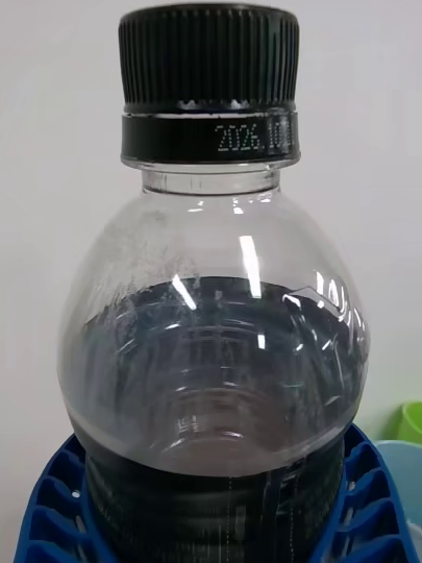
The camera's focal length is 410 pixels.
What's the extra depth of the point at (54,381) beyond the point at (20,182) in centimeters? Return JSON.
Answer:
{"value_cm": 4.3}
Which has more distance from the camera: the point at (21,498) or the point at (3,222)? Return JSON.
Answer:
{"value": "point at (21,498)"}
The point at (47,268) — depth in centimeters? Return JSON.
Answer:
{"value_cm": 29.1}
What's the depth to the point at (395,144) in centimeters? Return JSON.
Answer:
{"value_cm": 42.6}
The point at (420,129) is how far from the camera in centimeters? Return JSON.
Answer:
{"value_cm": 43.7}
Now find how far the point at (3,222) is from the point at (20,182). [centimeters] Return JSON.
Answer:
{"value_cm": 2.8}
